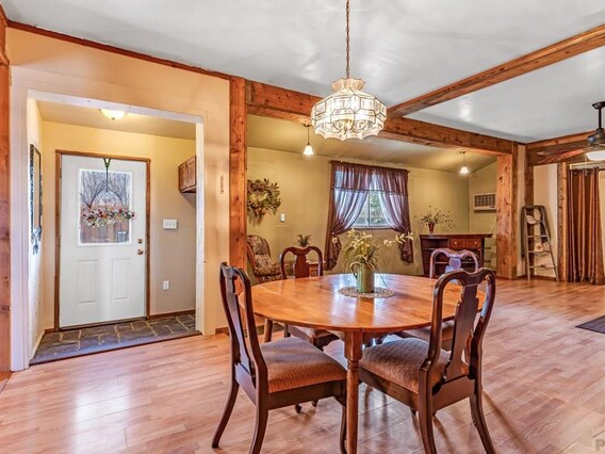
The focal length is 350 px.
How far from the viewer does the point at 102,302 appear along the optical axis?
4021 mm

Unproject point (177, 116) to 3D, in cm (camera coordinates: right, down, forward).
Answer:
(-119, -105, 329)

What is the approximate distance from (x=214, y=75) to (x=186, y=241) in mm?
2122

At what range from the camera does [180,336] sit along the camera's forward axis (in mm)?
3393

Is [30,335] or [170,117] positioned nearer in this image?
[30,335]

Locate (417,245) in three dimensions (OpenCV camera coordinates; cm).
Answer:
(243, 40, 749)

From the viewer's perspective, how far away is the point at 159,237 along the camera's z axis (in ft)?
14.3

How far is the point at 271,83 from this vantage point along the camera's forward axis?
12.4 ft

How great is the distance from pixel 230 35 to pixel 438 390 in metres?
2.83

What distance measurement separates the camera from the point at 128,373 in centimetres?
260

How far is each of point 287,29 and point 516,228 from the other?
610 cm

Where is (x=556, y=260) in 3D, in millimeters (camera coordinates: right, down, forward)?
(4759, 629, 6689)

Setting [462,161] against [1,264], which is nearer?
[1,264]

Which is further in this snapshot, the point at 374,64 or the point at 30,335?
the point at 374,64

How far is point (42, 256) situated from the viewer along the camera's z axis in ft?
11.8

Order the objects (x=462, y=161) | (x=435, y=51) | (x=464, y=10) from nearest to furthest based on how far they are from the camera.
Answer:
(x=464, y=10) < (x=435, y=51) < (x=462, y=161)

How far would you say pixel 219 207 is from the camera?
11.4 feet

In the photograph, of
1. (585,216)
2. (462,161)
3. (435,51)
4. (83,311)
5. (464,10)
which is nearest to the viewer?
(464,10)

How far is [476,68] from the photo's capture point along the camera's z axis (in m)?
3.47

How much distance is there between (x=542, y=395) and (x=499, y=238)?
5188 mm

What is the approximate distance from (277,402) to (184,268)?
328 centimetres

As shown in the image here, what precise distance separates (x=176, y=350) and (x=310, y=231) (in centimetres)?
353

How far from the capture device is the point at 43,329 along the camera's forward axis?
11.8 ft
